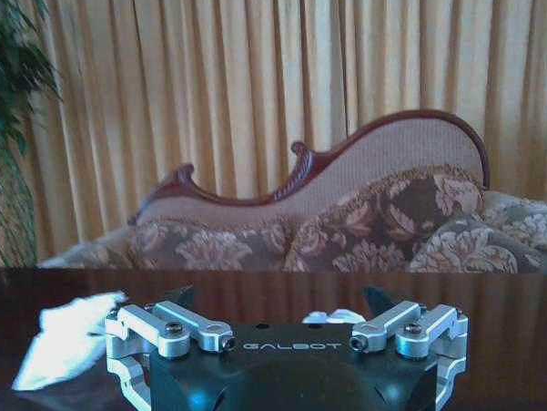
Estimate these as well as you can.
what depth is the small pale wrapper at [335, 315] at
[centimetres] 33
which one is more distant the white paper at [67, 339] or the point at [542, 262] point at [542, 262]
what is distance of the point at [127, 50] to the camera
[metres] 2.21
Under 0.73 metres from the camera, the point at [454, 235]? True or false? false
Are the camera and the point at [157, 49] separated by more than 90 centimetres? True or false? true
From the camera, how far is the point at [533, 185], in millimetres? 2025
